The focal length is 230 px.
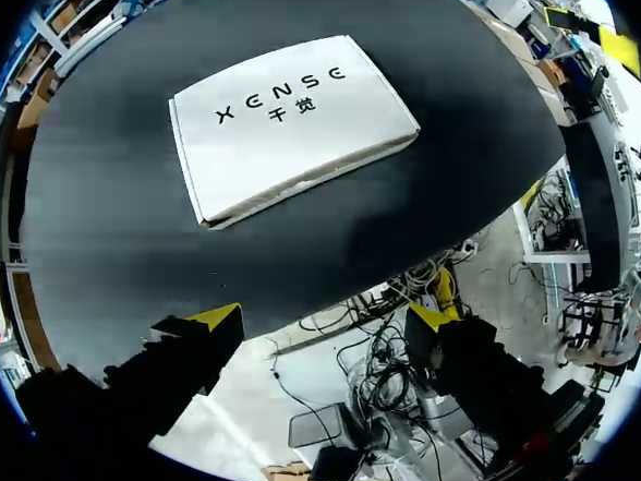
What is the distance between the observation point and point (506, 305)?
40.44 inches

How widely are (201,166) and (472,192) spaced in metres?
0.272

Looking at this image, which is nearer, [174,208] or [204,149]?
[204,149]

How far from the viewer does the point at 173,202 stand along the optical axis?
0.634ft

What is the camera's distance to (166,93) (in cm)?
19.7

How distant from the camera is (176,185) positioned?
0.637ft

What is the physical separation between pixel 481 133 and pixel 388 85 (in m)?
0.154

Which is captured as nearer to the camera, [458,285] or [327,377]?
[327,377]

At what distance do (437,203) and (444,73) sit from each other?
199 millimetres

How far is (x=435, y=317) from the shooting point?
8.2 centimetres

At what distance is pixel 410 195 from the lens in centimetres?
20.8

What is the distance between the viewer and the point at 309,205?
201 mm

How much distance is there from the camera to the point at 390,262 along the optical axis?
0.668 feet

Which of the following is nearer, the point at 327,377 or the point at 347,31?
the point at 347,31

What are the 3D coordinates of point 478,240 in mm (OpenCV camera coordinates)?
(841, 12, 1026)

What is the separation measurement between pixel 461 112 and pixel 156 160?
369 millimetres

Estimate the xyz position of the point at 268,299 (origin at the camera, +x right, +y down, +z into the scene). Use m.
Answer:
(-0.046, 0.052, 0.196)
